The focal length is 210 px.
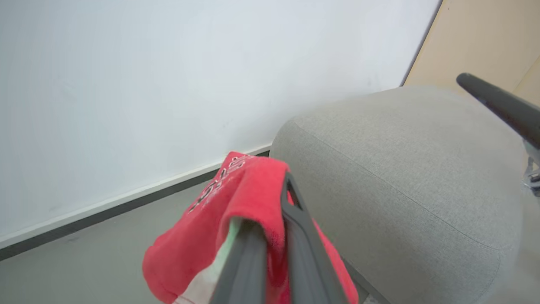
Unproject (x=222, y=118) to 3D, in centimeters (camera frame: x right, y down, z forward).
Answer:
(-15.7, -11.1, 70.4)

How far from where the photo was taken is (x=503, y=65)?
3.005 ft

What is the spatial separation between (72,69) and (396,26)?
4.420 feet

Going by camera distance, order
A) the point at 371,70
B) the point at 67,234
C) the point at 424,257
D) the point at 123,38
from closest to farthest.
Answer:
the point at 424,257, the point at 123,38, the point at 67,234, the point at 371,70

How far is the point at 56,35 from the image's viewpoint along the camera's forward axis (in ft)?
1.207

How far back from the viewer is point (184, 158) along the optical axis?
68.7 centimetres

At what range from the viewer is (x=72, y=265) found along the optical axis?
1.613 ft

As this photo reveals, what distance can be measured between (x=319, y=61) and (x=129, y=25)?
0.663 m

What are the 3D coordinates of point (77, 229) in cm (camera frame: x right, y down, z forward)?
(-53.7, 21.5, 56.0)

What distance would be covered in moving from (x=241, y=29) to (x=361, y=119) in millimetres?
409

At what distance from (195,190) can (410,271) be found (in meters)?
0.649

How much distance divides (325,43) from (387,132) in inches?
19.85

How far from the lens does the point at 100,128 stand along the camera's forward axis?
0.489 m

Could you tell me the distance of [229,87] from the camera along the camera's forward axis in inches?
26.02

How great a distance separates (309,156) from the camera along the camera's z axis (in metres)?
0.515

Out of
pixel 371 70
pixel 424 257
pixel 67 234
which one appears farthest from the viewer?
pixel 371 70

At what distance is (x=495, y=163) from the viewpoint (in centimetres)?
44.4

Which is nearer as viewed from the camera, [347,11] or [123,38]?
[123,38]

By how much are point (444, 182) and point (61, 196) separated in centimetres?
86.5

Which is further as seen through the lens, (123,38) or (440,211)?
(123,38)

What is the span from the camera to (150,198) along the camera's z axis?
2.193 ft

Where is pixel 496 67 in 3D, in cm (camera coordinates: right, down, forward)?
(106.2, -40.1, 93.9)

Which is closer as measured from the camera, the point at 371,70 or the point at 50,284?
the point at 50,284
